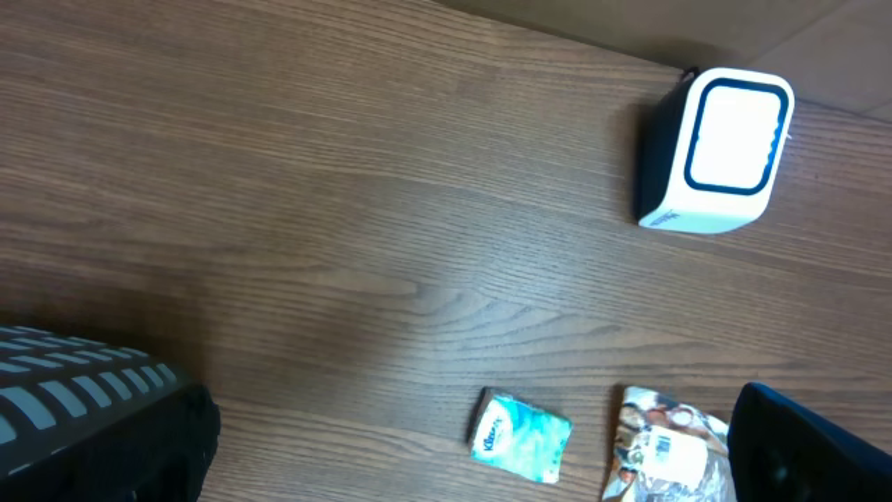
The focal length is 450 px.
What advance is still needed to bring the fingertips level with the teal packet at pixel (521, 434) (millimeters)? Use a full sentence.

The along-axis distance from the fingertips to the teal packet at pixel (521, 434) works out to 193 mm.

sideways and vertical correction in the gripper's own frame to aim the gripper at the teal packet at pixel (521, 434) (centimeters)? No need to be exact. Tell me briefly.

Move 6 cm to the right and 22 cm down.

